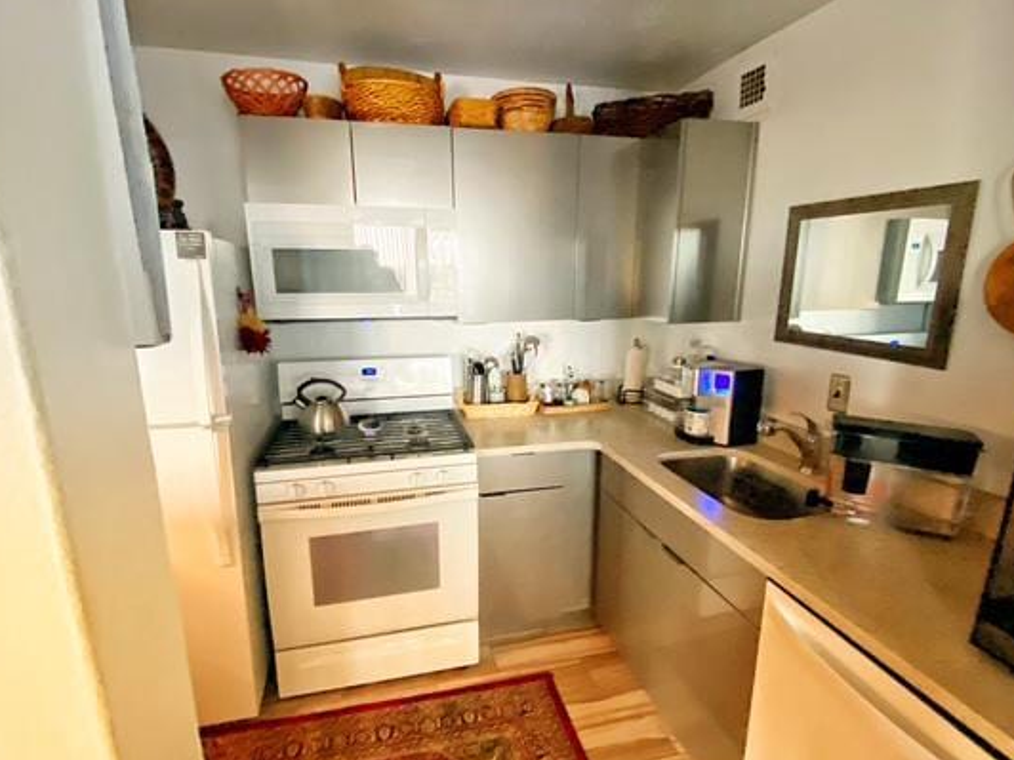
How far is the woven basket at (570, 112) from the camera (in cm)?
210.0
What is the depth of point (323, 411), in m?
1.855
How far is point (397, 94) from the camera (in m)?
1.841
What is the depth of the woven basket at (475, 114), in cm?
196.8
